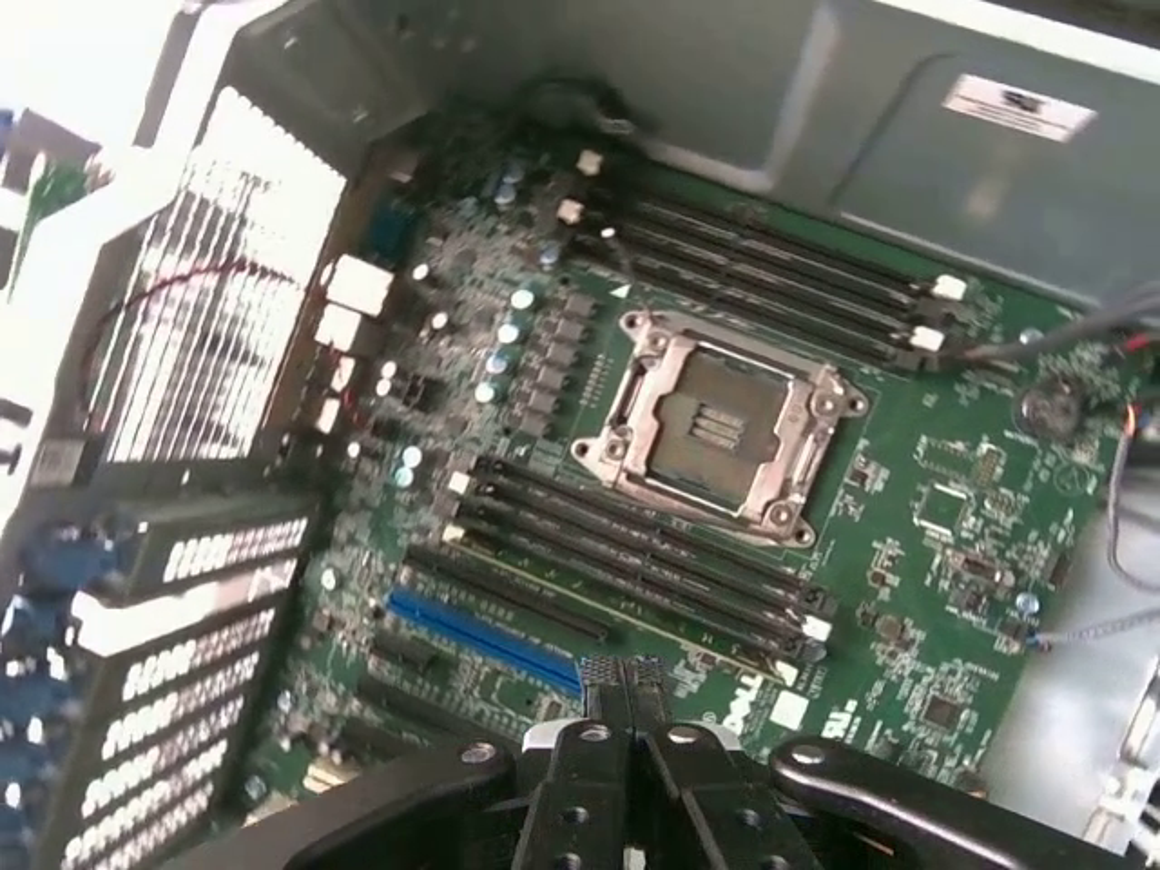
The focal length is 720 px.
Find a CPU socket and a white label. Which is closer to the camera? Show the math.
CPU socket: pixel (715, 435), depth ≈ 28.6 cm
White label: pixel (1012, 107), depth ≈ 17.3 cm
Compare the depths: 17.3 < 28.6
Closer: white label
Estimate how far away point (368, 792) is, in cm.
8.6
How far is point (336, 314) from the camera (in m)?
0.28
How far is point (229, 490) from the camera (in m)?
0.26
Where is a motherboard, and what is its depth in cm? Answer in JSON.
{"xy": [662, 417], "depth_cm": 28.8}
